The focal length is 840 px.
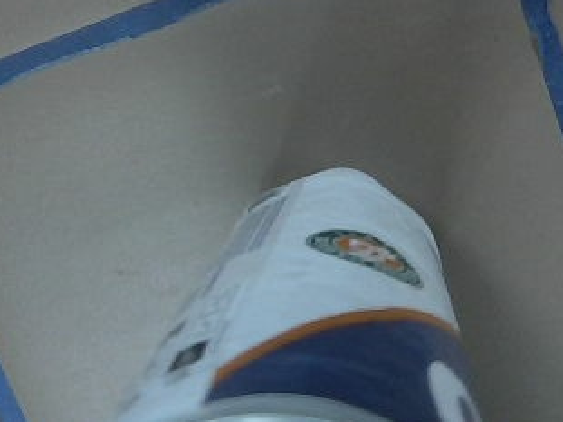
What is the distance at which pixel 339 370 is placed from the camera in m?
0.153

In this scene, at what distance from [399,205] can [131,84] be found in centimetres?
11.0

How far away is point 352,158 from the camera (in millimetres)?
314

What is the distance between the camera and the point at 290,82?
1.022 ft

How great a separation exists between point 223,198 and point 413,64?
3.46 inches

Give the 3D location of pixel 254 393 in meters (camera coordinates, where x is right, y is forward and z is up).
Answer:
(-0.005, 0.147, -0.032)

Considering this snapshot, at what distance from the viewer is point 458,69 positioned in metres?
0.303

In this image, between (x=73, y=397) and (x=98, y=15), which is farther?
(x=73, y=397)

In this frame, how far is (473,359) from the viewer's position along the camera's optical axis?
0.325m

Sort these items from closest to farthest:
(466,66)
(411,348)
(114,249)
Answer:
(411,348), (466,66), (114,249)

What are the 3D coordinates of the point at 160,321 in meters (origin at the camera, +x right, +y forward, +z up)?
(-0.047, 0.336, -0.043)

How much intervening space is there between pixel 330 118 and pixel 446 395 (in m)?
0.164

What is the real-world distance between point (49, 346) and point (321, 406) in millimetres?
225

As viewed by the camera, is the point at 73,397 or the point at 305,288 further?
the point at 73,397

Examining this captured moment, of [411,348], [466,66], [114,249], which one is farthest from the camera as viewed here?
[114,249]

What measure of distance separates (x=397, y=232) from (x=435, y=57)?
0.075 metres

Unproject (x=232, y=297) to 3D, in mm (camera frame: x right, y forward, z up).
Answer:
(-11, 200, -20)

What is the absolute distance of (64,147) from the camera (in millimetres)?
327

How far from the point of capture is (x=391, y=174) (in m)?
0.314

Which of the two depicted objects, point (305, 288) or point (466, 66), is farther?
point (466, 66)

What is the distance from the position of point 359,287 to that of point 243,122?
5.38 inches

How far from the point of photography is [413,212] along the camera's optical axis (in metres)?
0.307

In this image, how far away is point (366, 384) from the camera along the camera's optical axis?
151 mm
